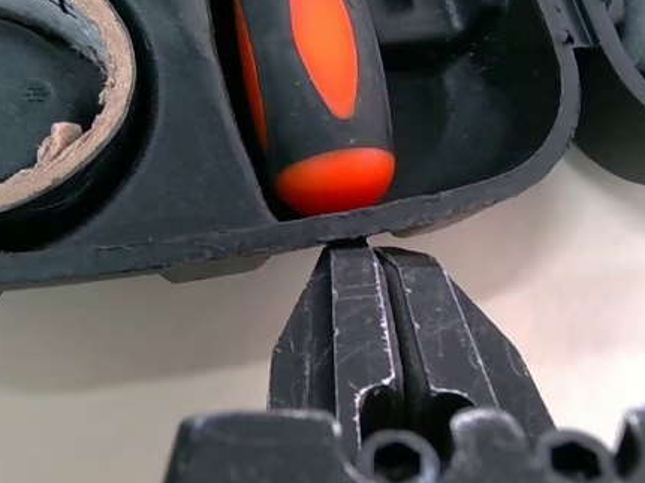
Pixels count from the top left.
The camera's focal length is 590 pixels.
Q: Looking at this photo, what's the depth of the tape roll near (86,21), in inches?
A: The camera is 3.9 inches from the tape roll near (86,21).
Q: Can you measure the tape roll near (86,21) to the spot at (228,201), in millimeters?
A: Somewhere around 39 millimeters.
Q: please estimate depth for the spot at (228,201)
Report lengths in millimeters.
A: It's 96 millimeters away.
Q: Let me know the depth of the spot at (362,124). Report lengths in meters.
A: The spot at (362,124) sits about 0.100 meters away.
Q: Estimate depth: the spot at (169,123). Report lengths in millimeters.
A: 97 millimeters, roughly.
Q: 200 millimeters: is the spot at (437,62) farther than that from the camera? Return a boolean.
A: False
